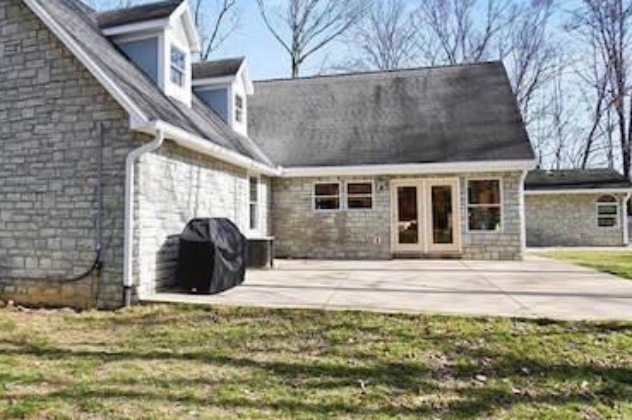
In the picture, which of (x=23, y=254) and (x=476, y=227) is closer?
(x=23, y=254)

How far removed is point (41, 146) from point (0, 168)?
0.99 meters

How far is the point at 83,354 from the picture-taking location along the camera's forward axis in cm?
538

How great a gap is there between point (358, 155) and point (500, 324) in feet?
30.3

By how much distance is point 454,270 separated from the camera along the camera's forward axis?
12357 mm

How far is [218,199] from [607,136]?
29214 mm

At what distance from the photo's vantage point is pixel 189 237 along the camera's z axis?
840cm

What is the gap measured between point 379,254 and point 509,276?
14.5 ft

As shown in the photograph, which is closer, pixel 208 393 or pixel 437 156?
pixel 208 393

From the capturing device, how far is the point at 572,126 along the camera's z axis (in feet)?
112

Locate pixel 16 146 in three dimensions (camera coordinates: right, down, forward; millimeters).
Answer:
(-5243, -1109, 7920)

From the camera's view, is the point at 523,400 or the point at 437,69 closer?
the point at 523,400

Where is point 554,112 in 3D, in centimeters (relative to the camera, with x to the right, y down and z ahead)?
(1480, -628, 3426)

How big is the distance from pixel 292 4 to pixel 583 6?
15151 mm

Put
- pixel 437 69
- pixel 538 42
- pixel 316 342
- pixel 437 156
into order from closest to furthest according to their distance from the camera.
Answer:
pixel 316 342
pixel 437 156
pixel 437 69
pixel 538 42

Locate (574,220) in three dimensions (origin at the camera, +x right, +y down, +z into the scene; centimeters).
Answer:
(1144, 42, 2464)

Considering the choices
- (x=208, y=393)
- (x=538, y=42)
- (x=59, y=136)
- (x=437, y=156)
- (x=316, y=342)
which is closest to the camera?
(x=208, y=393)

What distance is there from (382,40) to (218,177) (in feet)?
81.0

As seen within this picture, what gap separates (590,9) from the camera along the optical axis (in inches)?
1128

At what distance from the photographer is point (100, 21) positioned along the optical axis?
33.9 feet

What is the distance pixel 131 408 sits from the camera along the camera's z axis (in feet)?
13.2

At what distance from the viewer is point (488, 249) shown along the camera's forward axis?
48.6 feet

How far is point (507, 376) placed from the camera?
520 cm
